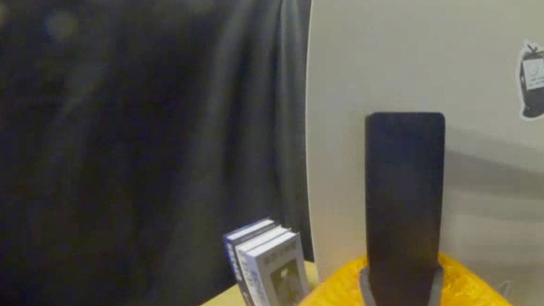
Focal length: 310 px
Could you estimate how much farther point column 301, row 194 is from the camera than point column 376, row 240? Answer: Approx. 86.8 centimeters.
Looking at this photo, what's the depth of point column 237, row 286? Answer: Approx. 81.0 centimeters.
Pick the nearer of point column 205, row 153 and point column 289, row 277. Answer: Point column 289, row 277.
how about point column 290, row 21, is it farther than 180 centimeters from the camera
(Y/N) Answer: N.
How far is point column 376, row 240 to point column 237, row 286? Answer: Approx. 82.0 centimeters.
Find the depth of point column 209, row 18. Answer: Approx. 80.6 centimeters.
